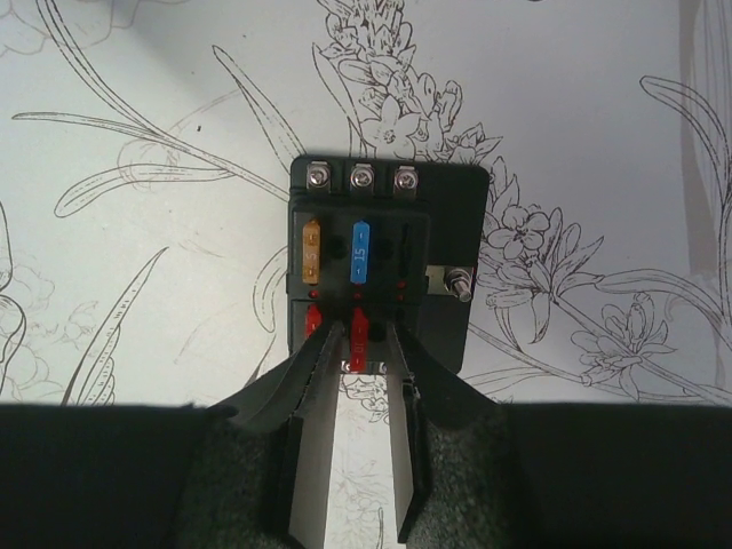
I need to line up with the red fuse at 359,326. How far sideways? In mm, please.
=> Right 2 mm
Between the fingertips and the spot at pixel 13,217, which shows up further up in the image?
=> The spot at pixel 13,217
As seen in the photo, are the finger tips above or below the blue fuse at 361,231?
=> Below
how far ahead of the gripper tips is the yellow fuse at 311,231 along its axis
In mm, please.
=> 20 mm
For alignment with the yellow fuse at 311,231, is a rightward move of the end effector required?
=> No
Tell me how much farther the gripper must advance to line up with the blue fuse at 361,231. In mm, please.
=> 21 mm
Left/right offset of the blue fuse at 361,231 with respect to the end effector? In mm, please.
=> Right 3 mm
